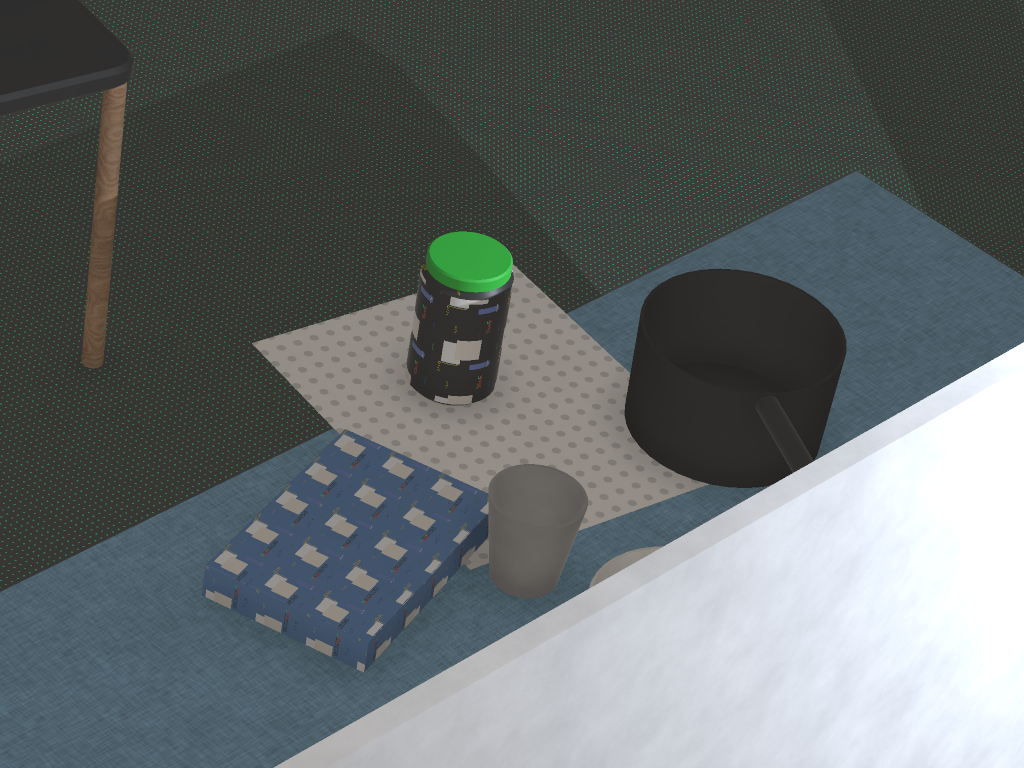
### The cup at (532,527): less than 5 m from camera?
yes

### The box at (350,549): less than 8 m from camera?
yes

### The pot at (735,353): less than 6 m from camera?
yes

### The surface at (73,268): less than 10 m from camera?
yes

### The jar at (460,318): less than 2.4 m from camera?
no

